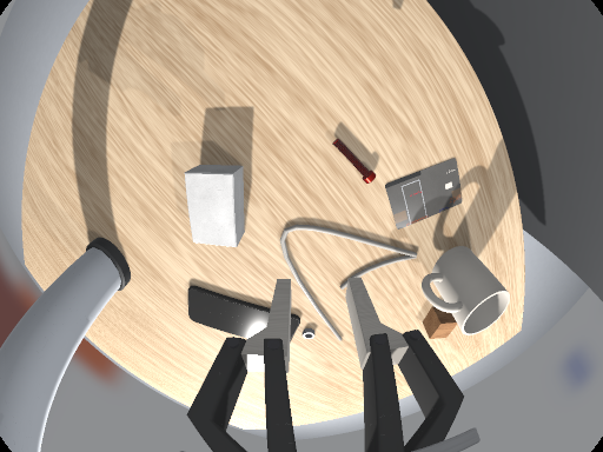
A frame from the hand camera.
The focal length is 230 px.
Give the horizontal offset in the image from the fingertips to the mug.
(A) left by 6.4 in
(B) right by 6.4 in
B
How far off are the gripper fingertips from the phone?
(A) 18.7 in
(B) 8.6 in
B
How much space is there between your fingertips and the bolt?
(A) 4.8 in
(B) 2.3 in
(C) 22.3 in
(D) 10.4 in
A
Let me know the depth of the block at (438, 324).
(A) 10.1 in
(B) 6.3 in
(C) 4.0 in
A
The block at (216, 204): how do the jaws need to move on all three axes to get there?
(A) right by 3.2 in / up by 0.5 in / forward by 3.5 in
(B) left by 3.2 in / up by 0.5 in / forward by 3.5 in
B
